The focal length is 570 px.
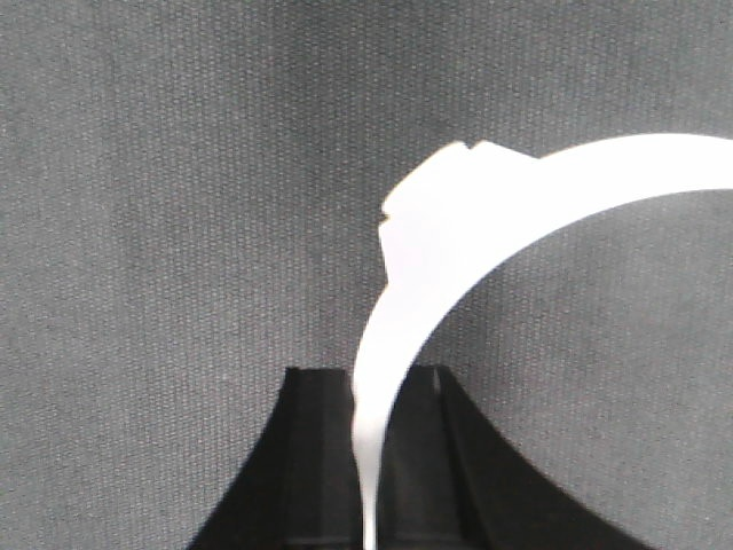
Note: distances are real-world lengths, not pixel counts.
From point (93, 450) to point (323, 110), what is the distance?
5.63 inches

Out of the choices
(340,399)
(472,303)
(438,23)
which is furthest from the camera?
(472,303)

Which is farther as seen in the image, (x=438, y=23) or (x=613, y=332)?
(x=613, y=332)

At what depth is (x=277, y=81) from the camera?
0.174m

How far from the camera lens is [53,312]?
0.629 ft

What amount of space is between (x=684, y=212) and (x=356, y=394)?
132mm

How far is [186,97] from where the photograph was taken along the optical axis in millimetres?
176

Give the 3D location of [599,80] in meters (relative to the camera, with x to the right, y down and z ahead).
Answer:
(0.069, -0.053, 0.170)

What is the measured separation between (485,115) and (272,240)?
7.7 centimetres

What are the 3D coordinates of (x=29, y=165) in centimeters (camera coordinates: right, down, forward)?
(-10.8, -2.9, 18.2)

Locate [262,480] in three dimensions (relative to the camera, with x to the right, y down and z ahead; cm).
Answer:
(-1.5, 3.2, 8.2)

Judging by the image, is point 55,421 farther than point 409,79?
Yes

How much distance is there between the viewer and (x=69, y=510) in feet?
0.677

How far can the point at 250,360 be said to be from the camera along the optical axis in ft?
0.630

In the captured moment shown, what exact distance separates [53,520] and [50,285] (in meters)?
0.089

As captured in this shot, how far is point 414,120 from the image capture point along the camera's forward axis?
17.5 cm

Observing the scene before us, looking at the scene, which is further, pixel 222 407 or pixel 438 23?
pixel 222 407

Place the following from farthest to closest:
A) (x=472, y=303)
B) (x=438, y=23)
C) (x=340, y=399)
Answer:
(x=472, y=303) → (x=438, y=23) → (x=340, y=399)

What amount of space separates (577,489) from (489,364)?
0.187 feet

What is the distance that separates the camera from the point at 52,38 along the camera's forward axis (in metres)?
0.174

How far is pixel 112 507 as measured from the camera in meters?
0.205

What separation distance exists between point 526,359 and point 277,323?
8.5 cm

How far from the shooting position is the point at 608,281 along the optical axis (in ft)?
0.612
